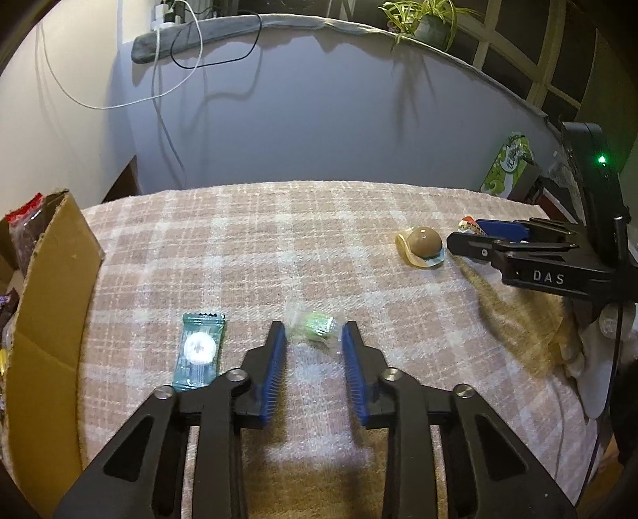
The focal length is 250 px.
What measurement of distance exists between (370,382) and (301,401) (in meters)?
0.052

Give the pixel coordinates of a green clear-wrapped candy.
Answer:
[315,328]

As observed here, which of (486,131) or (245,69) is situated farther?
(486,131)

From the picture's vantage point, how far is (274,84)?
1.431ft

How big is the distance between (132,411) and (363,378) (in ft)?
0.395

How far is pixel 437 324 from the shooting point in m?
0.143

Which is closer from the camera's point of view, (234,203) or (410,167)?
(234,203)

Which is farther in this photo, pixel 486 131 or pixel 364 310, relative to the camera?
pixel 486 131

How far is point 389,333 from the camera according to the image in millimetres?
137

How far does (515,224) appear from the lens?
0.167 meters

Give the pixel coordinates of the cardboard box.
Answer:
(48,304)

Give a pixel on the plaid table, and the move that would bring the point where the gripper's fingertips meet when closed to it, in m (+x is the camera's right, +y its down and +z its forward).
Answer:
[279, 248], offset (-0.023, -0.046, 0.034)

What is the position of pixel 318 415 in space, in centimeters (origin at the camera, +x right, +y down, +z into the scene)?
(0.2, 7.3, 10.5)

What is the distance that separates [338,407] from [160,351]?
3.93 inches

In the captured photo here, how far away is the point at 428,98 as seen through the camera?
19.18 inches

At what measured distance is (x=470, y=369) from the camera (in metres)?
0.124

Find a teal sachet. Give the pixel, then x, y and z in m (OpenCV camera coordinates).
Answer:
(199, 350), at (-0.059, 0.044, 0.111)

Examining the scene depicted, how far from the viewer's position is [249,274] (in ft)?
0.490

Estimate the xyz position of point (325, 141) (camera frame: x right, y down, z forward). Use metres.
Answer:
(0.028, -0.318, 0.576)

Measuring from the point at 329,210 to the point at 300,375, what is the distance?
5.07 inches

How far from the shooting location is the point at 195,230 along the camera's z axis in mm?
165
